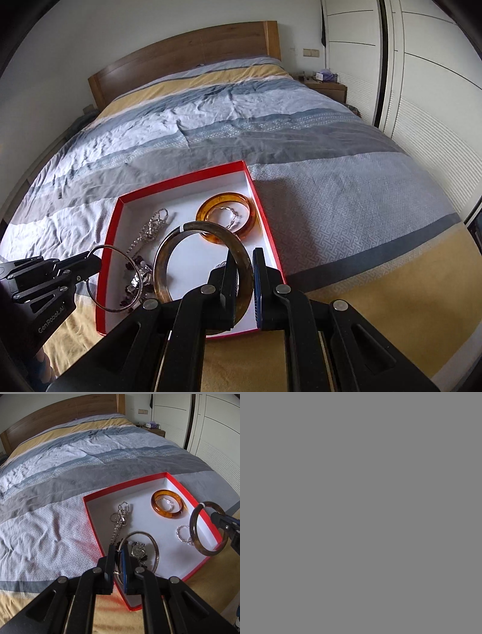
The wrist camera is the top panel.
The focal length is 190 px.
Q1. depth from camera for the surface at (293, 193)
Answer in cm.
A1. 24.7 cm

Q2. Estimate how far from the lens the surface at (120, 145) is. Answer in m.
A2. 0.517 m

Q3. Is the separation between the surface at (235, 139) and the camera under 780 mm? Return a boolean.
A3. true

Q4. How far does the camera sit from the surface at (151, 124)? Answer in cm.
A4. 60.2 cm

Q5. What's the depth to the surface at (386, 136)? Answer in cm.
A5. 36.0 cm

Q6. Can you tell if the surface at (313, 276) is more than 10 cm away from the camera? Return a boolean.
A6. true

